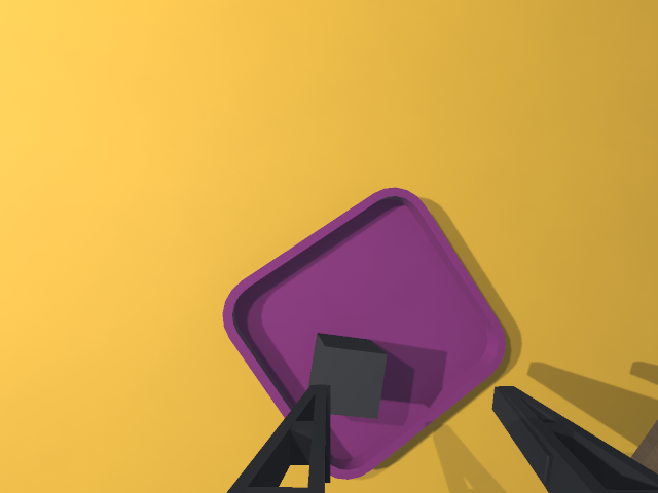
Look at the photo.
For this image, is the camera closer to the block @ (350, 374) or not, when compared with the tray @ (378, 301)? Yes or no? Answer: yes
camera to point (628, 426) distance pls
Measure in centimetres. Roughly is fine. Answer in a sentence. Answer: The estimated depth of point (628, 426) from the camera is 23 cm.
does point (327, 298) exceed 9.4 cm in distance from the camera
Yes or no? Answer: yes
